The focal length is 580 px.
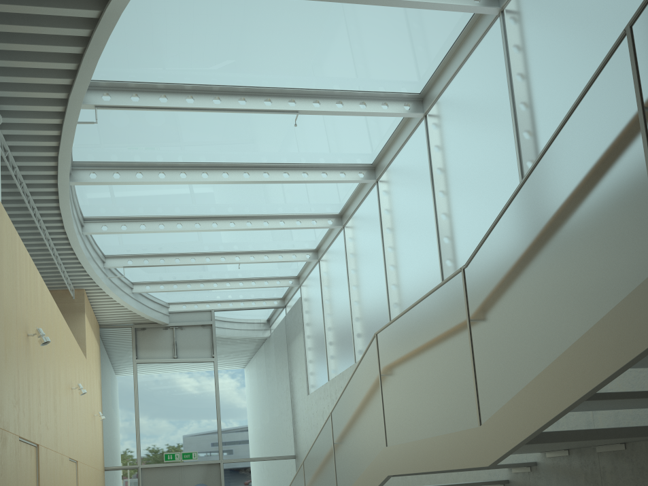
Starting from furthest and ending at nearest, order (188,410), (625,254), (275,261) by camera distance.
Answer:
(188,410) > (275,261) > (625,254)

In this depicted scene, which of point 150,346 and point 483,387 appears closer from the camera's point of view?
point 483,387

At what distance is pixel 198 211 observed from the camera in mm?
10281

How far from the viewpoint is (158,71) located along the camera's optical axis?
700 cm

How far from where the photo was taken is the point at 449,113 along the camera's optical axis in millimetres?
7550

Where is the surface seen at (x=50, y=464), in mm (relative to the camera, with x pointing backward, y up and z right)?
(-6470, -2569, -3299)

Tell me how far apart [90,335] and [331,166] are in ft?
20.8

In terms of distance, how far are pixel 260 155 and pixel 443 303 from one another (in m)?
5.48

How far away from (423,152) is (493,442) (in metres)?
5.46

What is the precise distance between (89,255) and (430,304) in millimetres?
7851

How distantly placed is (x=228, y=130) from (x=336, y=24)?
6.93ft

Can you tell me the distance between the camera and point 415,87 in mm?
8018

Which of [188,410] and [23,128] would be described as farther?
[188,410]

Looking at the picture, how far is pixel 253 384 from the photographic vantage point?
14638mm

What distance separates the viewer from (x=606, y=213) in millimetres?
2632

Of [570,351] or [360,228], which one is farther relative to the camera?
[360,228]

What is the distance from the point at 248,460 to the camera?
1375 centimetres

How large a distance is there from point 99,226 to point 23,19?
4.91 metres

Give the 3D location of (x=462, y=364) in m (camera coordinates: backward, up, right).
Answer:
(-3.64, -0.75, 0.88)

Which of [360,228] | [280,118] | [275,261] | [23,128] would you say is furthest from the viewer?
[275,261]

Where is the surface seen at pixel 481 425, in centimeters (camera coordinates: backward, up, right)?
(-331, -106, 95)

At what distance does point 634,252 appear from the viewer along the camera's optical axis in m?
2.45

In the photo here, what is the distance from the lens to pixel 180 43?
6677mm
